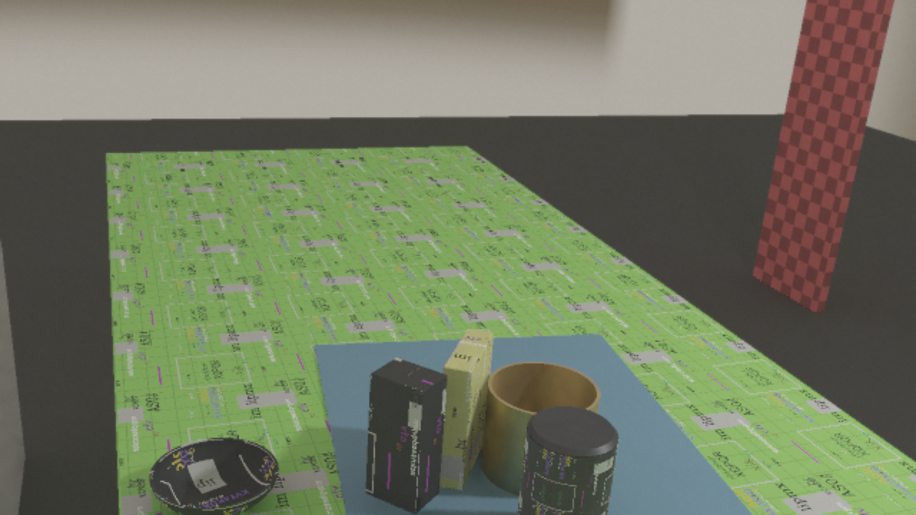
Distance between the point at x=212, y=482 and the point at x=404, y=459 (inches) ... 7.1
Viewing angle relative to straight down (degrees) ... 69
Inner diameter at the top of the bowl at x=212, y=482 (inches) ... 4.1
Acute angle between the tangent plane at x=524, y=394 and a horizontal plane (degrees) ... 90
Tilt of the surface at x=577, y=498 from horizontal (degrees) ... 90
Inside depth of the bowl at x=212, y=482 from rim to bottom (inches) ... 1.1
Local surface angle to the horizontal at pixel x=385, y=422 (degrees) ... 90
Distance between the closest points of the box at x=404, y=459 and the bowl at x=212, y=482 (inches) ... 3.0
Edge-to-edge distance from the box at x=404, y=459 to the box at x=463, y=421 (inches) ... 0.4
